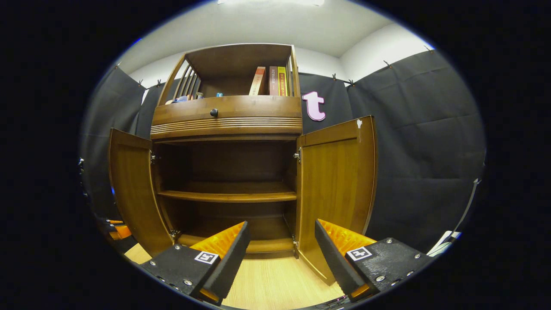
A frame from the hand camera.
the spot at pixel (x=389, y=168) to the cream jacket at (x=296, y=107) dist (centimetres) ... can't see any cream jacket
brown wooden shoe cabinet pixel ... (x=228, y=118)
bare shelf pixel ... (x=228, y=196)
